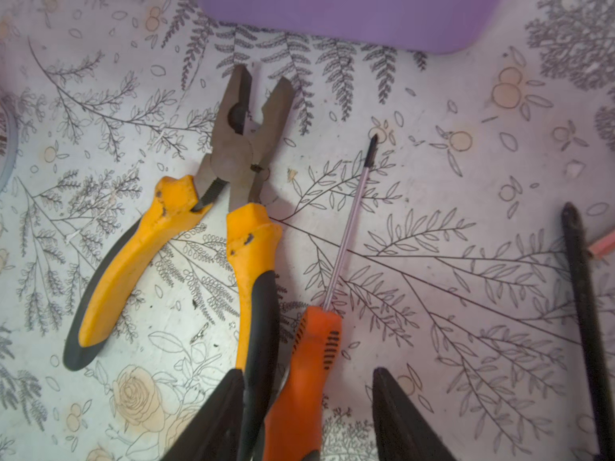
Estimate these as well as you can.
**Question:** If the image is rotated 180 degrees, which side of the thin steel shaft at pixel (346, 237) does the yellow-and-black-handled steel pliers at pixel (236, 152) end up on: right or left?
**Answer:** Right.

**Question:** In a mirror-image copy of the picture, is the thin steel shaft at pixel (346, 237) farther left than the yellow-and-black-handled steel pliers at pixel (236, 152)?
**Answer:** Yes.

